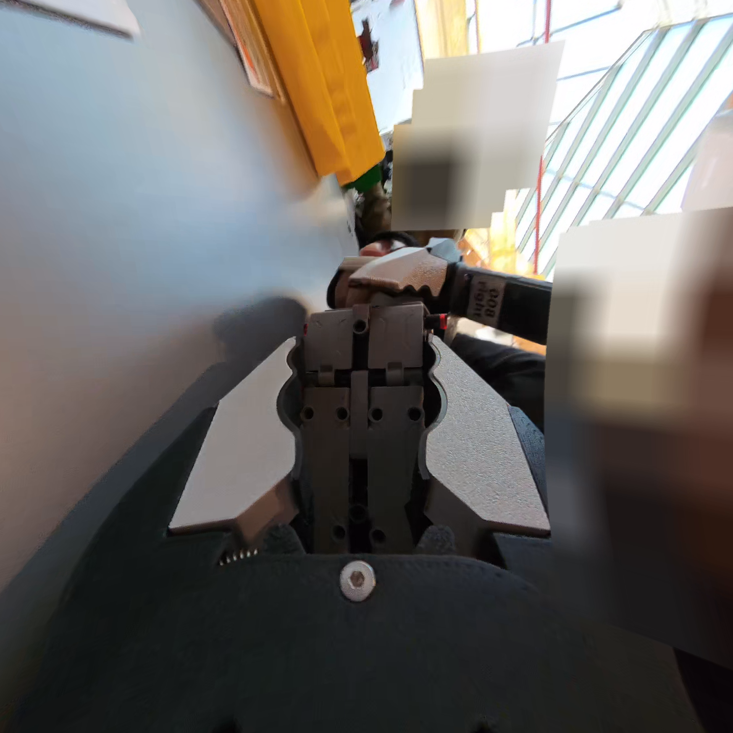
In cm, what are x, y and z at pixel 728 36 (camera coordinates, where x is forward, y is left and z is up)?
(398.8, -469.0, 428.4)

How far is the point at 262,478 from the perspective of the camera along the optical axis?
71 mm

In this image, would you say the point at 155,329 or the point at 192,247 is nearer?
the point at 155,329

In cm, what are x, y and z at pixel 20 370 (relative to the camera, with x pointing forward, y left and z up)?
(6.6, 7.4, -0.1)

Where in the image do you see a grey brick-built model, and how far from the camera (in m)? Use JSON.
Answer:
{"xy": [363, 416], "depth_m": 0.124}

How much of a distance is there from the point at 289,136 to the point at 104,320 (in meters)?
0.367

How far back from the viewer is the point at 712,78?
13.906 feet

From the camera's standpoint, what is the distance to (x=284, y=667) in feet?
0.136

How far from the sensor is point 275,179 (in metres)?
0.265

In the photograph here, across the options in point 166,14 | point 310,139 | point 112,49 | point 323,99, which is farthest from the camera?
point 310,139

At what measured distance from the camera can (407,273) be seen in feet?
0.523

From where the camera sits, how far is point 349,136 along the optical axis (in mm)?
428

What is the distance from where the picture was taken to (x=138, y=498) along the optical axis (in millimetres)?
67

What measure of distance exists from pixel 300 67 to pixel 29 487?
0.512 m

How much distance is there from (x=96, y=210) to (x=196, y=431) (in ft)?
0.243

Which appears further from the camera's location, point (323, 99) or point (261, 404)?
point (323, 99)

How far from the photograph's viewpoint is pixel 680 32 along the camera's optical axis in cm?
451.1

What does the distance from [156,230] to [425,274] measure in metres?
0.132
